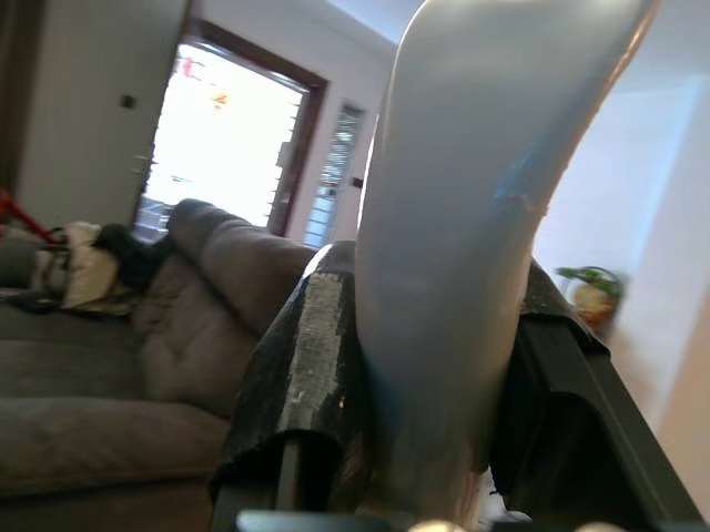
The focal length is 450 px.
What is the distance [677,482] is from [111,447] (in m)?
0.934

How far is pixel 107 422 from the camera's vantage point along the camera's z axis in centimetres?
83.7

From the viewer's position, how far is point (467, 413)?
6.3 cm

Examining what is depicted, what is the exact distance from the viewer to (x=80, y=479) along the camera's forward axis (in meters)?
0.772

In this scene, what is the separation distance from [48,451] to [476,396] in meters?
0.943

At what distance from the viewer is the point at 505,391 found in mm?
64

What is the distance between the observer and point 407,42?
0.066 m

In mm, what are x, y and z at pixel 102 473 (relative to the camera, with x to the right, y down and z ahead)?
(-445, 378, 785)

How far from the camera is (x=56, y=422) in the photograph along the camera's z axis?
80.5 cm

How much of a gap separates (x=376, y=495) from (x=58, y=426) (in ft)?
3.093

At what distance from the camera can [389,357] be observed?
0.060 meters

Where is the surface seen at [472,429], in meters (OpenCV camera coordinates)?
(0.016, 0.024, 0.064)

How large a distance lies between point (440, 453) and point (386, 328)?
2.2cm

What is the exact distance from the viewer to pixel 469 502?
0.228 ft

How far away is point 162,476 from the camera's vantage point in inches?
32.77

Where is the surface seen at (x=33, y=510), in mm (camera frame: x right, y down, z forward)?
(-542, 424, 757)
